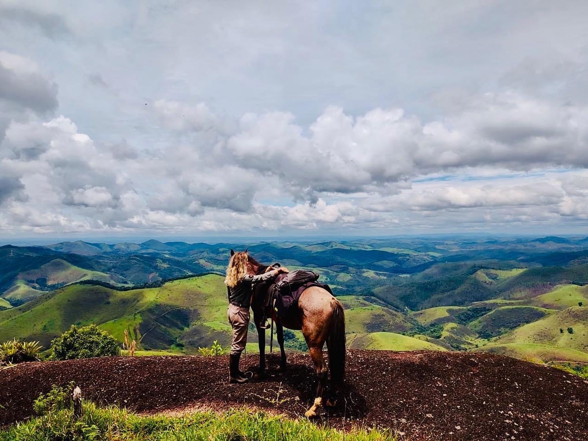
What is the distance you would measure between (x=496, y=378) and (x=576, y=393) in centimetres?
201

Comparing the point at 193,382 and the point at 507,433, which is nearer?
the point at 507,433

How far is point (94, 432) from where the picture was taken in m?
5.88

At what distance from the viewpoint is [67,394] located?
778 centimetres

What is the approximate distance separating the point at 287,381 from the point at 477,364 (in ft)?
20.7

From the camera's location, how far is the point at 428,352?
1212cm

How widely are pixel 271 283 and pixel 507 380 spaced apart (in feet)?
25.3

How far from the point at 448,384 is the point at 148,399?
28.2ft

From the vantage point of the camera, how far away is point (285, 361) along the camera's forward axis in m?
11.1

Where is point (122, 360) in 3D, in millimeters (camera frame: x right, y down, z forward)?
(-6171, 5091, 11430)

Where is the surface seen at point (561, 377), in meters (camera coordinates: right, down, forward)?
(8.35, 4.98, 10.50)

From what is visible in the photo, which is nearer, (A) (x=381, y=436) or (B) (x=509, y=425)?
(A) (x=381, y=436)

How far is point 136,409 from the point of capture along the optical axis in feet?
27.8

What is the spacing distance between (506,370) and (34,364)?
15.8m

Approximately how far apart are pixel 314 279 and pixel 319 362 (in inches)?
87.2

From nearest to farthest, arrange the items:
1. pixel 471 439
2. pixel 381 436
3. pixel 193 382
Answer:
pixel 381 436 → pixel 471 439 → pixel 193 382

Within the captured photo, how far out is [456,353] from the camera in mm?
12115

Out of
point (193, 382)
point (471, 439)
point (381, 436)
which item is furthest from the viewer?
point (193, 382)

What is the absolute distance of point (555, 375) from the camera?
1059 cm

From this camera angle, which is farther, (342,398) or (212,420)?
(342,398)

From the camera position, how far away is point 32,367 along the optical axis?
1059 cm

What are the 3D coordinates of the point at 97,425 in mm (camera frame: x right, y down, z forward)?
(-3960, 4152, 6365)

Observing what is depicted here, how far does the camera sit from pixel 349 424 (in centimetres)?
777
